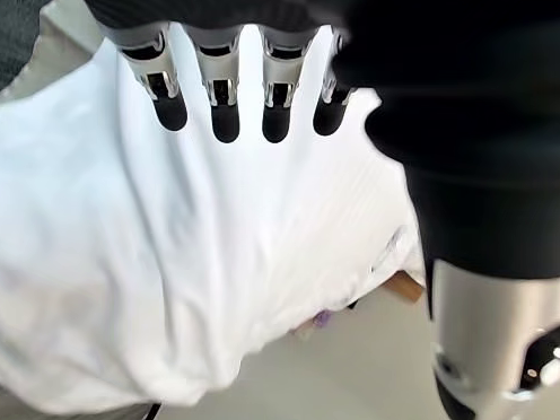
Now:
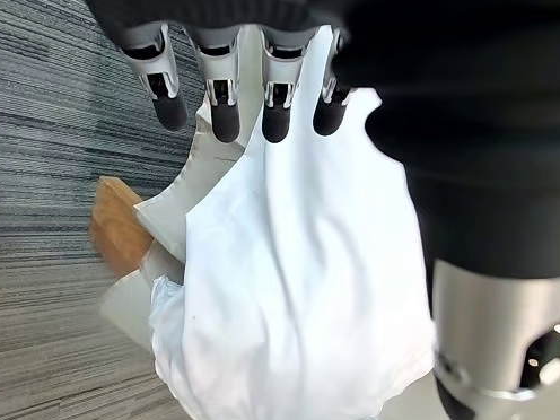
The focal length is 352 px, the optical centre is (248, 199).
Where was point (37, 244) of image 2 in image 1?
out of view
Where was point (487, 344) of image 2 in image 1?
on the gripper
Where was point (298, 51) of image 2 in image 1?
on the gripper
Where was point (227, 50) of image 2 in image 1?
on the gripper
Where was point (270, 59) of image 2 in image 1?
on the gripper
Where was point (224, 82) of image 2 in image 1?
on the gripper
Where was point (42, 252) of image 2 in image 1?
out of view
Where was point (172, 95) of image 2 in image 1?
on the gripper
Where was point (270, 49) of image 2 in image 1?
on the gripper
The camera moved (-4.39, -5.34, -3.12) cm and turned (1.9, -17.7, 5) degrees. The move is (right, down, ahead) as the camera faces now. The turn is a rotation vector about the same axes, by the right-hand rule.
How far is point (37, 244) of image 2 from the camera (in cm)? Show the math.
Match in image 1: out of view, so can't triangulate
Estimated depth ≈ 66.1 cm
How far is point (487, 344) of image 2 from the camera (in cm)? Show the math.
Match in image 1: it moves with the camera, so can't triangulate
Estimated depth ≈ 6.3 cm
